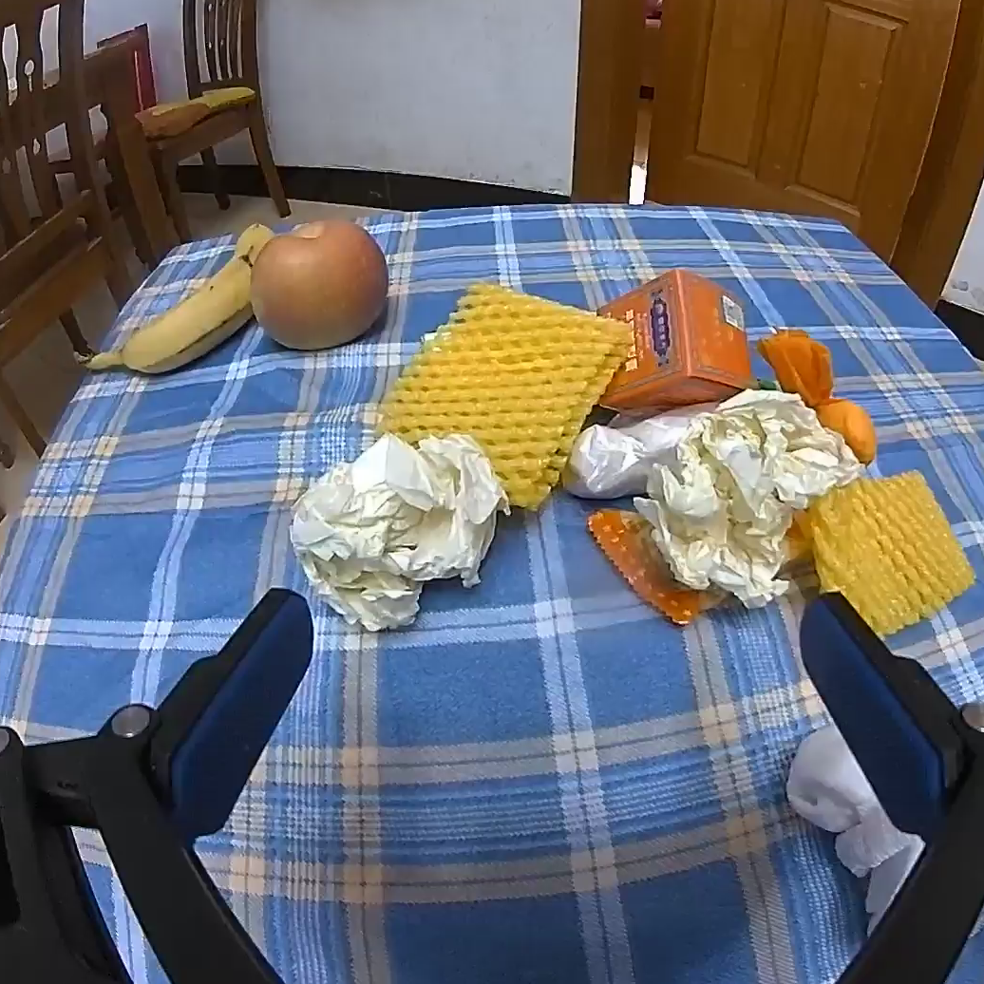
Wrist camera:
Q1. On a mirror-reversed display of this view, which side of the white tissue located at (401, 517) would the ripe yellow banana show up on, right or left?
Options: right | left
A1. right

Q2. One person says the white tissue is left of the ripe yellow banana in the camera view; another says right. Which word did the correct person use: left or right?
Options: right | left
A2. right

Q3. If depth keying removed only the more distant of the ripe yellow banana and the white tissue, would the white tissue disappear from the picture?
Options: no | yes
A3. no

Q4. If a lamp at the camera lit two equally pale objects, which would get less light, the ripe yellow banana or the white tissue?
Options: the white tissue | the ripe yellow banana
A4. the ripe yellow banana

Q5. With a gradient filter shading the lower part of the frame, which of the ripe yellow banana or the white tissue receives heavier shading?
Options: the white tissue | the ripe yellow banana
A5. the white tissue

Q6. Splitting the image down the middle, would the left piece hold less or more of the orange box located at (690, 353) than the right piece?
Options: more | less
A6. less

